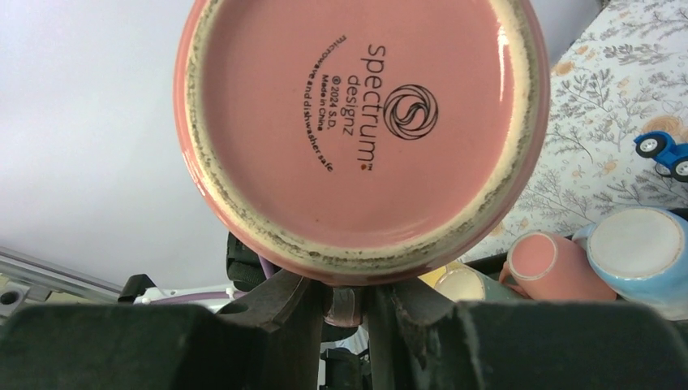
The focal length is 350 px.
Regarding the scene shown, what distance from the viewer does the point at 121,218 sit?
0.643m

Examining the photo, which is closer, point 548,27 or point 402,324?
point 402,324

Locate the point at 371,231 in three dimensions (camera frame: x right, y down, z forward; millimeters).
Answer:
(5, 7, 77)

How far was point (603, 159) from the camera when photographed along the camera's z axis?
0.473m

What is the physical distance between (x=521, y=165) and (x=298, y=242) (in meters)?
0.050

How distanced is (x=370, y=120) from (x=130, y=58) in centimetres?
59.1

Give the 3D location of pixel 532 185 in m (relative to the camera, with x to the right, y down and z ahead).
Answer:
(0.289, -0.021, 0.545)

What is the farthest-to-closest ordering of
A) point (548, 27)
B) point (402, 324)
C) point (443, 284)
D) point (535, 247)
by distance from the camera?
point (548, 27), point (443, 284), point (535, 247), point (402, 324)

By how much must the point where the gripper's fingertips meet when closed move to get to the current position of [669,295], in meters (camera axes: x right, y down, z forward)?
(0.284, 0.066, 0.155)

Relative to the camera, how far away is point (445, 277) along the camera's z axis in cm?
41.1

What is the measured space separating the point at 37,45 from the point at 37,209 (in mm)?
281

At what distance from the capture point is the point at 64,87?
1.719 feet

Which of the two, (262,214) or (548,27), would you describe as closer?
(262,214)

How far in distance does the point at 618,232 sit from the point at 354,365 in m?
0.367

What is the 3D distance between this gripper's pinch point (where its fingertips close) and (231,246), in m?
0.170

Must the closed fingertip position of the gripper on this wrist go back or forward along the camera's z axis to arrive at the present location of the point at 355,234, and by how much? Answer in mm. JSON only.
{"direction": "back", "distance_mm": 73}

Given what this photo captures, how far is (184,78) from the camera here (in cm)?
7.2

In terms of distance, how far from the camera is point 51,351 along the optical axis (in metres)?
0.031

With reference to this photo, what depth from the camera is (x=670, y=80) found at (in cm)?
45.2

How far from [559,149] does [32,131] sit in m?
0.822

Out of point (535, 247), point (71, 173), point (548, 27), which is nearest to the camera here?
point (535, 247)

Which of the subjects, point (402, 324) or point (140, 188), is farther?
point (140, 188)

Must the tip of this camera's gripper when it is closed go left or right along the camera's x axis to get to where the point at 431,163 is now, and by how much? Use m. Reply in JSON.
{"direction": "right", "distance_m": 0.019}

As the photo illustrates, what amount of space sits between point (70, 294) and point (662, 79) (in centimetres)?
104.3

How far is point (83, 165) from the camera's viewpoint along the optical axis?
58.4 centimetres

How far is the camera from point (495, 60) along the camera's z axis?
0.072 m

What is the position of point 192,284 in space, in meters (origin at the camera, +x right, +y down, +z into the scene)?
(-0.330, 0.183, 0.745)
